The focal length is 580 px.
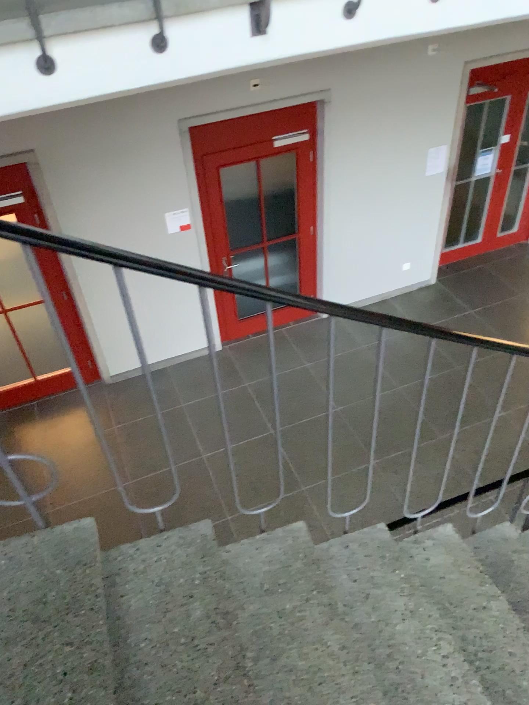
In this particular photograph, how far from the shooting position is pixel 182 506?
486cm

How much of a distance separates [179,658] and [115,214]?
4172mm

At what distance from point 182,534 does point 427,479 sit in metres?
3.62

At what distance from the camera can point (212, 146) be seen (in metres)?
4.92

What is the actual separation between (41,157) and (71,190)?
36 centimetres

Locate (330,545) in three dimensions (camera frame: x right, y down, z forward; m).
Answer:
(0.21, 0.63, 1.84)

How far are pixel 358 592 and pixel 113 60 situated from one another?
1.67m

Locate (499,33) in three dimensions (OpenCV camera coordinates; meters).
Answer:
(0.90, -1.19, 2.22)

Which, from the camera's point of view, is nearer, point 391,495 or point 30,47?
point 30,47

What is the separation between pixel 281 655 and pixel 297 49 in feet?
5.49

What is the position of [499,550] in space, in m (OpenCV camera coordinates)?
(0.89, 0.78, 2.20)

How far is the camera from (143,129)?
15.3 ft

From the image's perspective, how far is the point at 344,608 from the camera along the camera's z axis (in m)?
1.73

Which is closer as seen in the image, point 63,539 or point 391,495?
point 63,539

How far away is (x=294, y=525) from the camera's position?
73.1 inches

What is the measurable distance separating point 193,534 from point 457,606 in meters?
0.92

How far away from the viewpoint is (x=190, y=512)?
4.80 metres

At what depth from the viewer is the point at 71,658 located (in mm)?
1248

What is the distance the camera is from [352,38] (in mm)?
1701

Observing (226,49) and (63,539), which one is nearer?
(63,539)

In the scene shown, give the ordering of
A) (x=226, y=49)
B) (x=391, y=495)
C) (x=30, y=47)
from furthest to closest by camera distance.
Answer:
1. (x=391, y=495)
2. (x=226, y=49)
3. (x=30, y=47)

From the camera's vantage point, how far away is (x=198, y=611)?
57.2 inches

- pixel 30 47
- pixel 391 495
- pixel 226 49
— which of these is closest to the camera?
pixel 30 47
